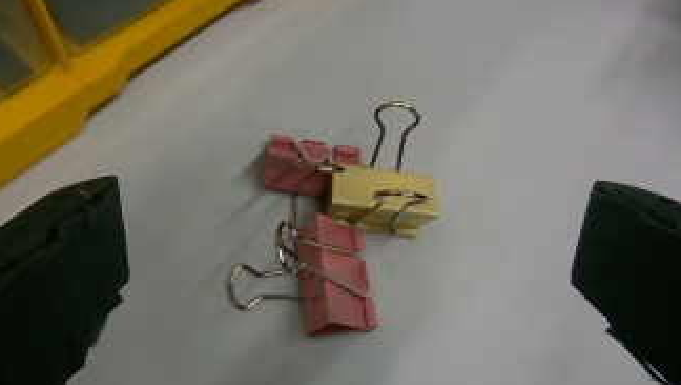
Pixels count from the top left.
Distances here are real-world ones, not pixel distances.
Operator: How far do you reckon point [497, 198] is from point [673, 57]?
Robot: 0.175 metres
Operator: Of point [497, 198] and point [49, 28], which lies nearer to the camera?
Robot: Point [49, 28]
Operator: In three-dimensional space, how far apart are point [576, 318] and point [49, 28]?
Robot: 0.240 metres
